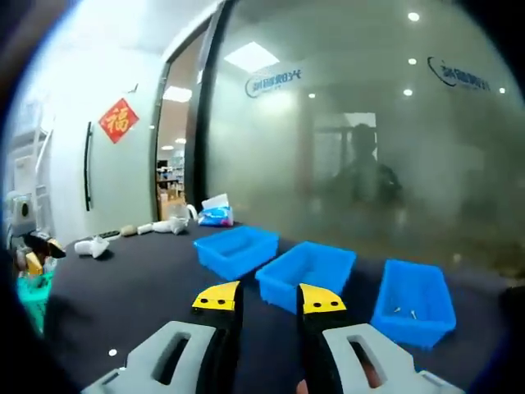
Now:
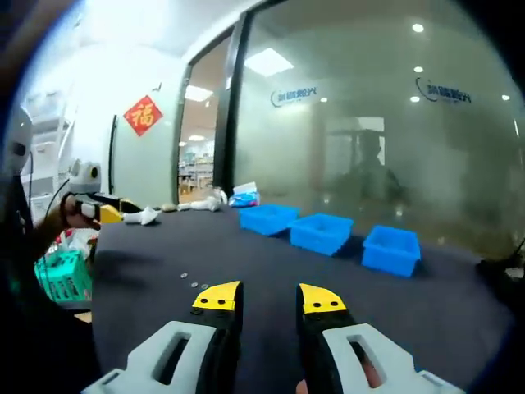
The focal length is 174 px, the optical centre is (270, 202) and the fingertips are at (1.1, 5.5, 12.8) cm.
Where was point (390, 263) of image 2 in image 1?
[412, 334]
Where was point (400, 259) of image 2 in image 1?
[427, 329]
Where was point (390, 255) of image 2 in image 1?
[414, 326]
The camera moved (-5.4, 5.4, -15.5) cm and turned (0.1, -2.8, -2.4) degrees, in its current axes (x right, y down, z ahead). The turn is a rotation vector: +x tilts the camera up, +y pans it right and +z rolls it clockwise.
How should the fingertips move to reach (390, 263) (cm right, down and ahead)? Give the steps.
In image 1: (412, 334)
Lens distortion: too large to triangulate
Depth ≈ 25.3 cm
Right of the camera ≈ 22.3 cm
Down from the camera ≈ 11.5 cm
Offset = (right, down, depth) - fingertips = (22.3, 11.5, 25.3) - (1.1, 5.5, 12.8) = (21.2, 6.0, 12.5) cm
Would closing now pinch that exact spot? no
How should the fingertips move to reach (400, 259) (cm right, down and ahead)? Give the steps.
In image 1: (427, 329)
Lens distortion: too large to triangulate
Depth ≈ 23.9 cm
Right of the camera ≈ 23.6 cm
Down from the camera ≈ 10.4 cm
Offset = (right, down, depth) - fingertips = (23.6, 10.4, 23.9) - (1.1, 5.5, 12.8) = (22.5, 4.9, 11.1) cm
Would closing now pinch that exact spot? no
